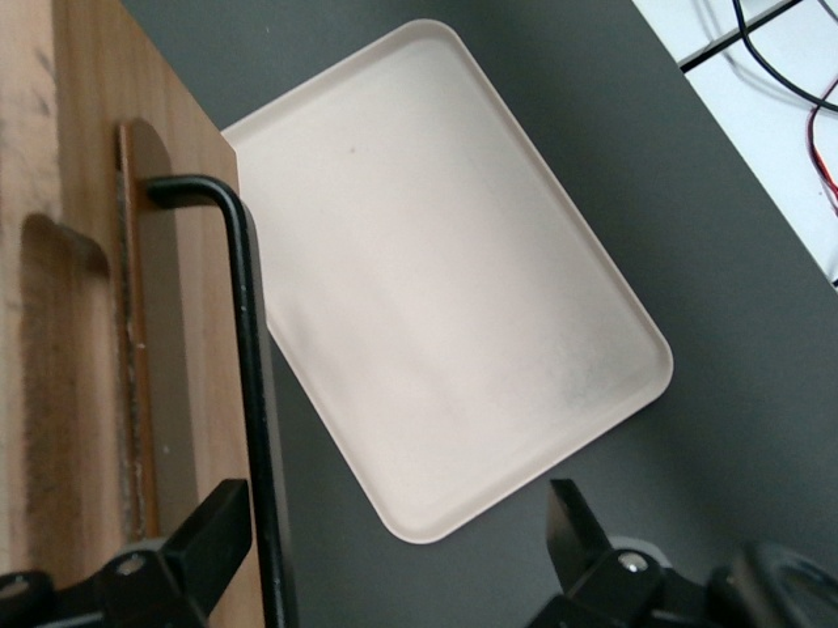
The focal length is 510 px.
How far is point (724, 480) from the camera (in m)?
0.391
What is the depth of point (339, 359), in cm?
41.6
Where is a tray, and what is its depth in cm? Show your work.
Pixel: (464, 336)
Edges: (301, 86), (548, 469)
Apparent size = √((548 − 301)² + (469 − 86)²) = 456 px
True size ≈ 38.0 cm
Distance = focal length × true size ÷ apparent size = 510 × 38.0 ÷ 456 = 42.5 cm
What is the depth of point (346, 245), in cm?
42.3
